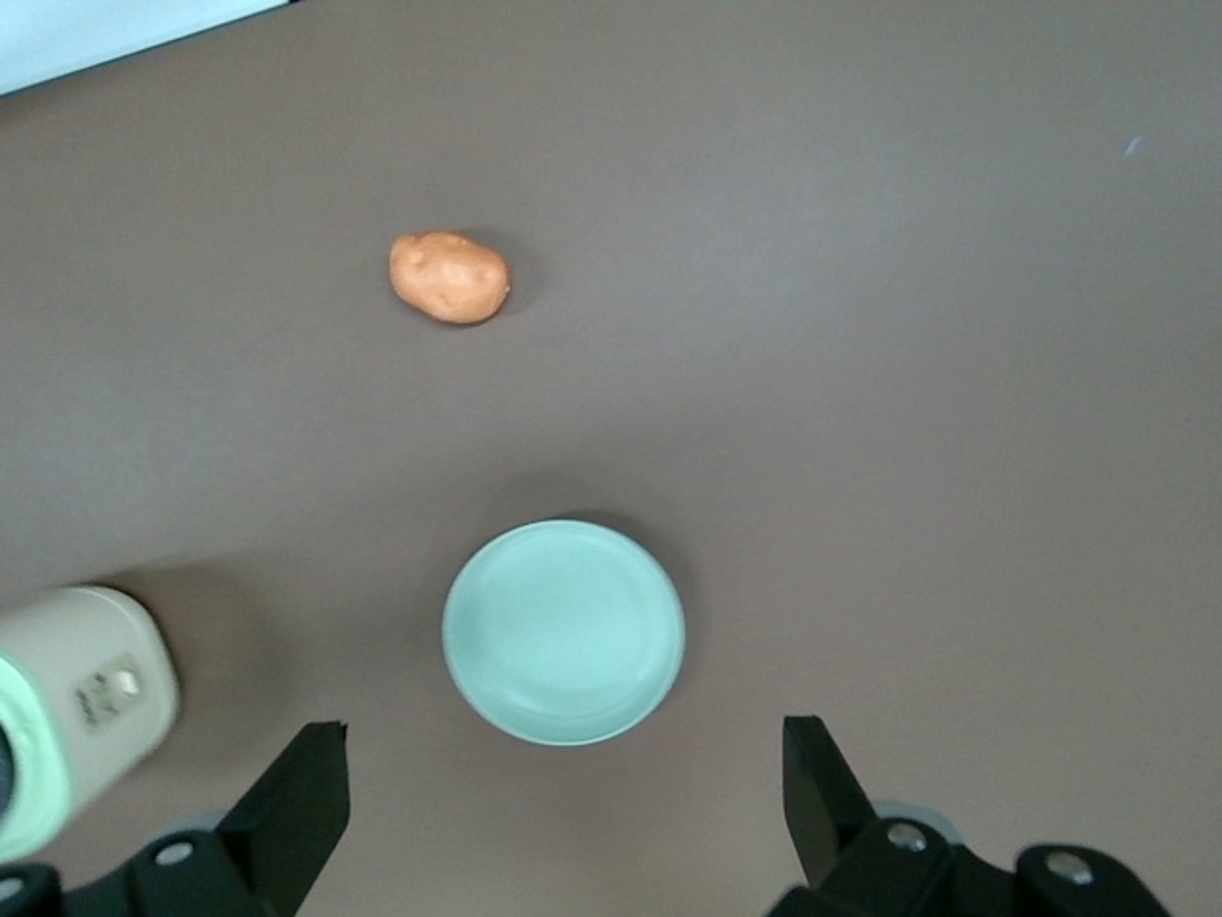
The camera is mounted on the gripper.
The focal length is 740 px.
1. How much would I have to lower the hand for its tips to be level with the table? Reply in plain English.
The fingertips are 0.469 metres off the table.
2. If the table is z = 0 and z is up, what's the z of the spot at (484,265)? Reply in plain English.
Measured up from the table, the spot at (484,265) is at 0.047 metres.
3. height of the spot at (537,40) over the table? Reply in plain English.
The spot at (537,40) is 0.000 metres above the table.
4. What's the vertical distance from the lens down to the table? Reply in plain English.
The camera is 0.615 metres above the table.
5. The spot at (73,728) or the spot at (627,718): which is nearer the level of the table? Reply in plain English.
The one that's lower is the spot at (627,718).
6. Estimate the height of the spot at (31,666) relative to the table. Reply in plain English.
The spot at (31,666) is 0.144 metres above the table.
